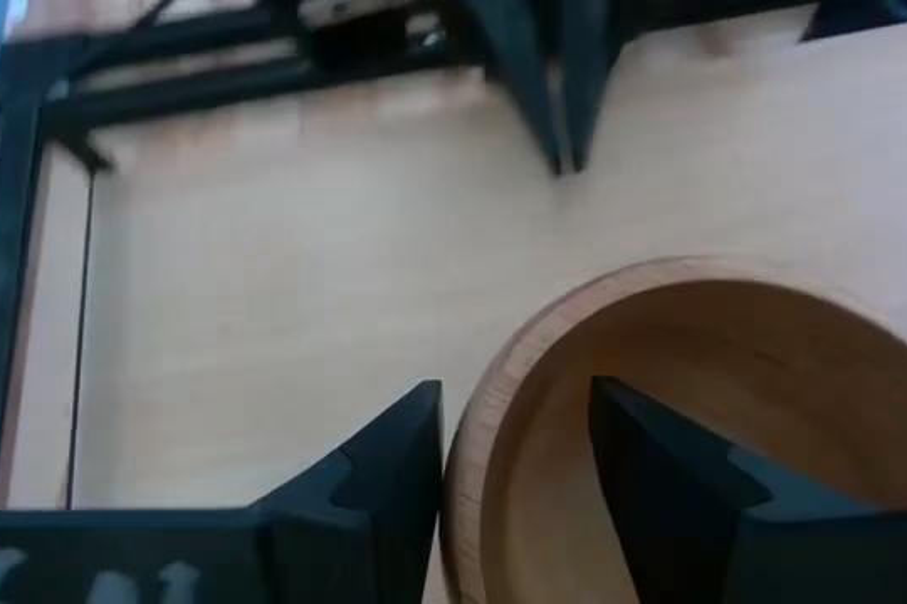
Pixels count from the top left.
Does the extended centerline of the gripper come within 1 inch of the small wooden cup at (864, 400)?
no
